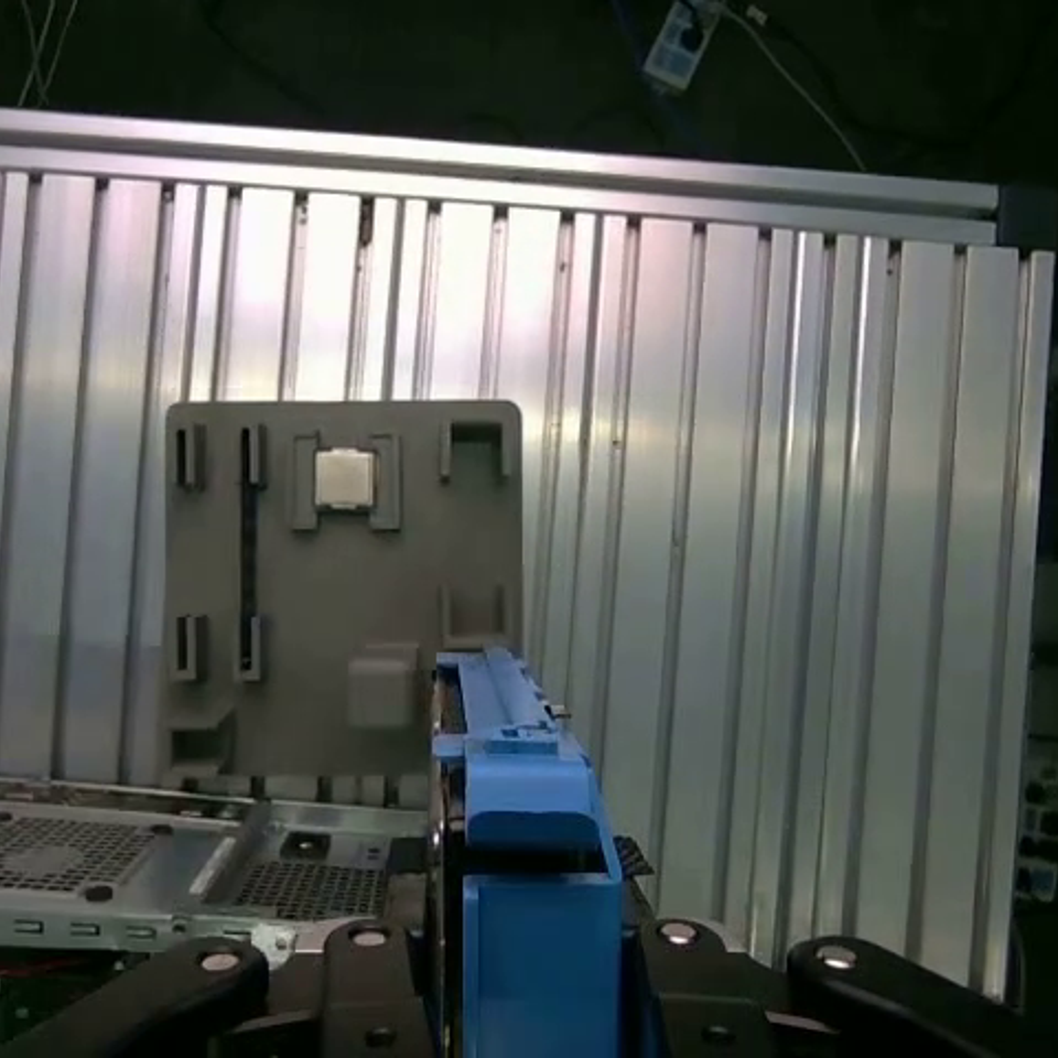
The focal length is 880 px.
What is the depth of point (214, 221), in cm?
52.0
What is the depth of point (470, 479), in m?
0.510
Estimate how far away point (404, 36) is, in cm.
135.5
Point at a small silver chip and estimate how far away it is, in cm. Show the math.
Location: (344, 468)
Edges: (344, 448), (344, 508)
Span in pixels = 508 − 448 = 60 px
Physical span ≈ 3.4 cm
Depth = focal length × physical span ÷ span in pixels = 880 × 3.4 ÷ 60 = 49.9 cm
